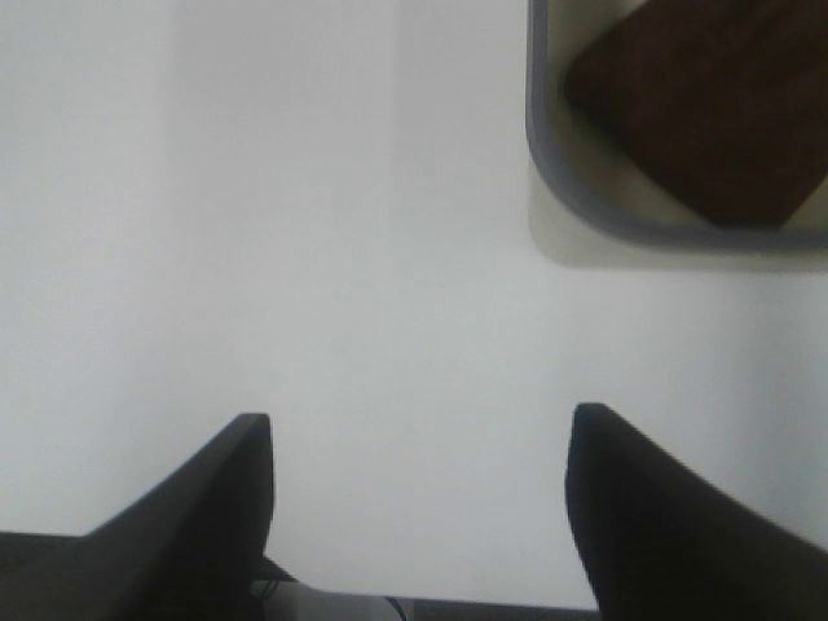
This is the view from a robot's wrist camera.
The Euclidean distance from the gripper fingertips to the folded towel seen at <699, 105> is 35.5 centimeters.
